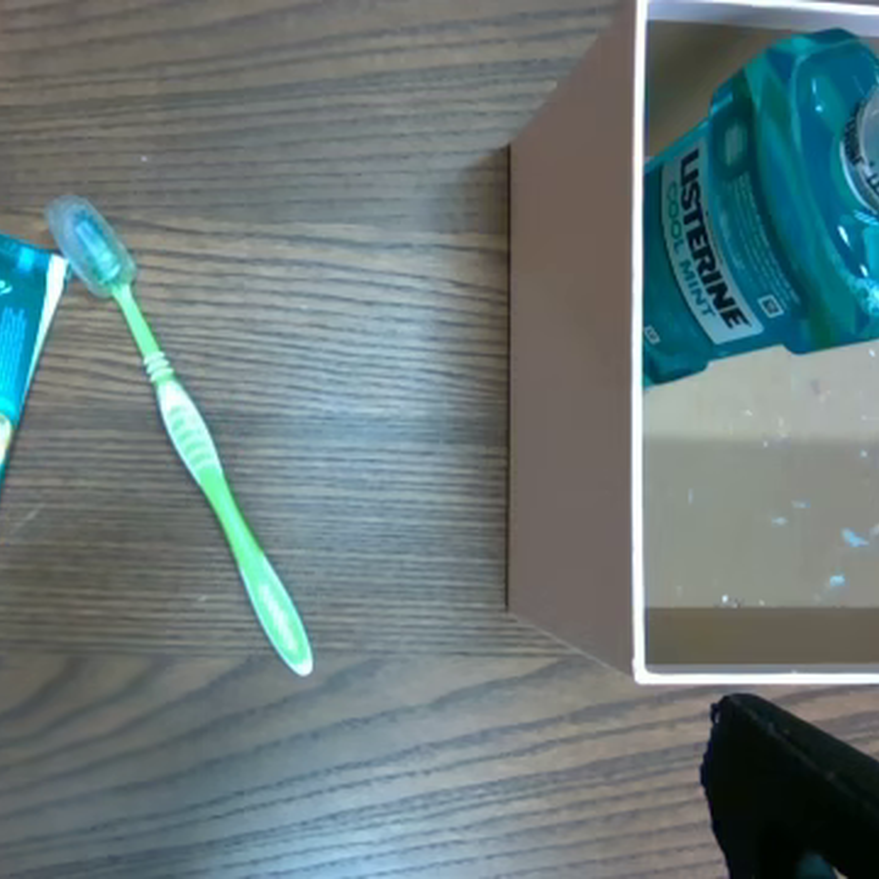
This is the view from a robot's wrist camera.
If this photo were rotated 90 degrees clockwise, would the green toothbrush @ 96,255 be below or above the bottle @ 806,194?
Answer: above
Suppose you list the objects from nearest to farthest relative to the camera. Is the green toothbrush @ 96,255 listed later than the bottle @ 806,194?
Answer: yes
If the green toothbrush @ 96,255 were shoved sideways into the bottle @ 806,194, which side of the green toothbrush @ 96,255 would take the hit, left or right, as the camera sees it?
Answer: right
